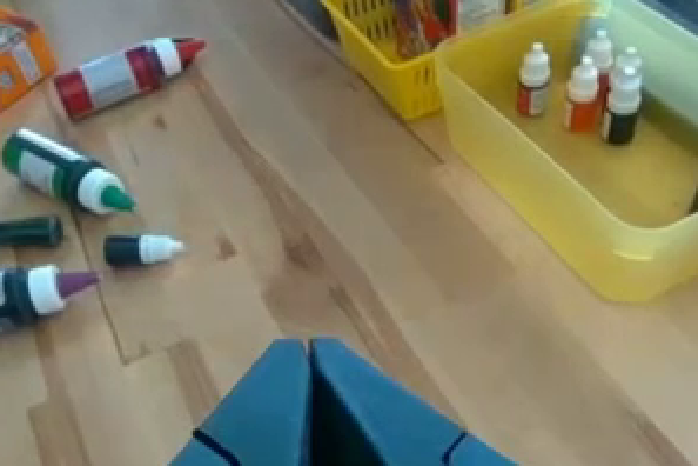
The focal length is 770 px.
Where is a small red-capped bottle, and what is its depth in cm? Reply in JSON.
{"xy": [128, 74], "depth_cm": 57.4}
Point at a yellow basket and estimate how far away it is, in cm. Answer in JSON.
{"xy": [358, 3], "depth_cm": 54.3}
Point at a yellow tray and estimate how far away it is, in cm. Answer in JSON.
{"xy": [640, 241], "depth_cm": 34.7}
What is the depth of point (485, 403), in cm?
37.0
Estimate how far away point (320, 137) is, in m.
0.522
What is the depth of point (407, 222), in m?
0.457
